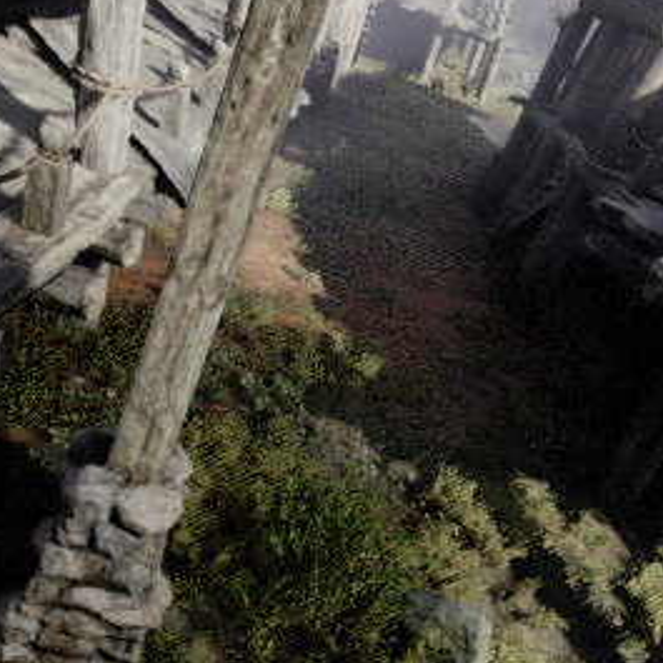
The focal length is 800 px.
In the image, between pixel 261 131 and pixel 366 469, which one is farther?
pixel 366 469

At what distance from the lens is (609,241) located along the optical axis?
348 inches

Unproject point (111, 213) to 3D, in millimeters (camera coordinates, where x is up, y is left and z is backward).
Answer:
(858, 1587, -6209)

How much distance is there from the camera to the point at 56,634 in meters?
4.38

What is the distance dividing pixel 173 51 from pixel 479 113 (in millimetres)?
17658

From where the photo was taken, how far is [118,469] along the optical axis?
13.6 ft

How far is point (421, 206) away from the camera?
590 inches

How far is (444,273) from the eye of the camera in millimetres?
12652

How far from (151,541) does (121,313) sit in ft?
12.4

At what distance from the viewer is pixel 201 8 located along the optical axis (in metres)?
14.2

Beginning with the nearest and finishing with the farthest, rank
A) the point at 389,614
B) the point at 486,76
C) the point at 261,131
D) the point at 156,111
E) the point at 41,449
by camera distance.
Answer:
the point at 261,131 < the point at 389,614 < the point at 41,449 < the point at 156,111 < the point at 486,76

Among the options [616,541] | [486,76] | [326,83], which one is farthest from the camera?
[486,76]

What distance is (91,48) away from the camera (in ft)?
20.4

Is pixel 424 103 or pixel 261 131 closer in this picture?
pixel 261 131

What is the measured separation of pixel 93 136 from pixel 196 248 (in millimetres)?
3276

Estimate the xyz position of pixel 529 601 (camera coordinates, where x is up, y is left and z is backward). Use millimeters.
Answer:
(-2266, -1670, -6459)

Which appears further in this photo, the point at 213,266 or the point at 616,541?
the point at 616,541

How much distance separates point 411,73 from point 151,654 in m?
27.4

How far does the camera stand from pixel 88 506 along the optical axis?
13.3ft

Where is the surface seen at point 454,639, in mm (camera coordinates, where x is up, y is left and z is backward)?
(-1993, -806, -5033)

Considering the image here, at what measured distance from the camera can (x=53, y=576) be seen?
4256 millimetres

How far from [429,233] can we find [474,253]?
88 centimetres

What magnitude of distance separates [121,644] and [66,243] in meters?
2.59
